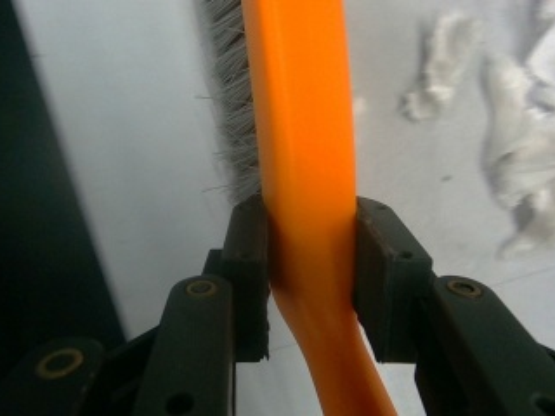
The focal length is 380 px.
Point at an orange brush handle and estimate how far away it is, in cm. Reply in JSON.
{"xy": [295, 28], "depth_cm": 8.4}
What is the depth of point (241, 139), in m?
0.159
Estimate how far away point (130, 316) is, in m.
0.167
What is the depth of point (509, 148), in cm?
16.0
